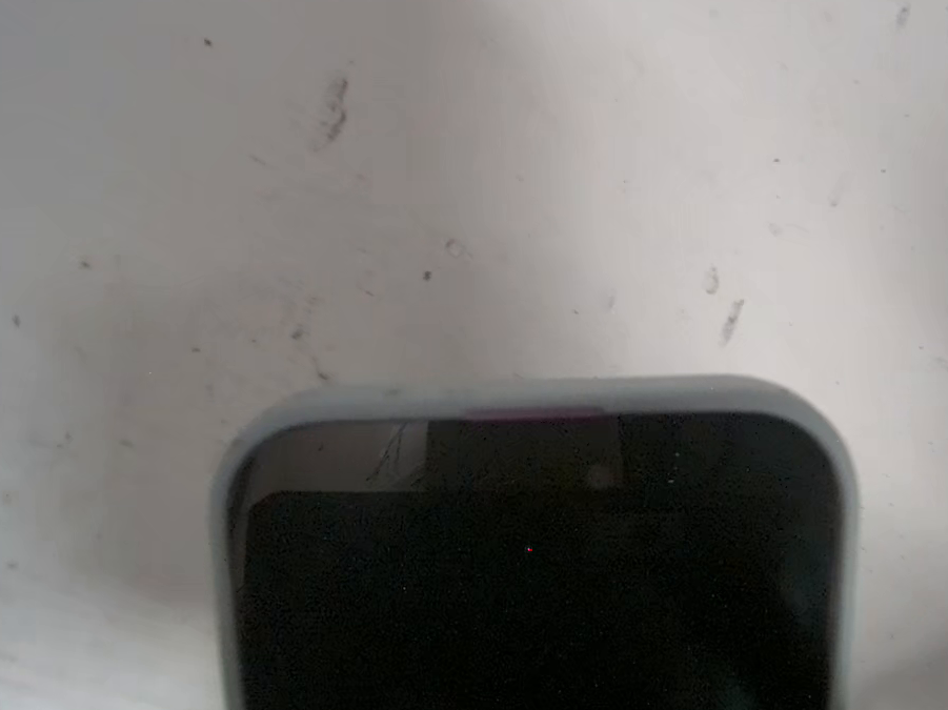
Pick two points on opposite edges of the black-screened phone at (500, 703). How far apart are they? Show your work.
Actual size ≈ 7.3 cm
Opposite edges: (226, 703), (848, 703)
Apparent size = 848 - 226 = 622 px
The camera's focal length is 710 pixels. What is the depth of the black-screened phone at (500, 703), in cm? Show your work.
Depth = focal length · actual size / apparent size = 710 · 7.3 / 622 = 8.3 cm
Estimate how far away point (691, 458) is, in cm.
7.8
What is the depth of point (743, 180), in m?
0.168
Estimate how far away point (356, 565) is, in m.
0.079
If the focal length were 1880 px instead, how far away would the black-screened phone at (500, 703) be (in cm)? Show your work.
Depth = focal length · actual size / apparent size = 1880 · 7.3 / 622 = 22.1 cm
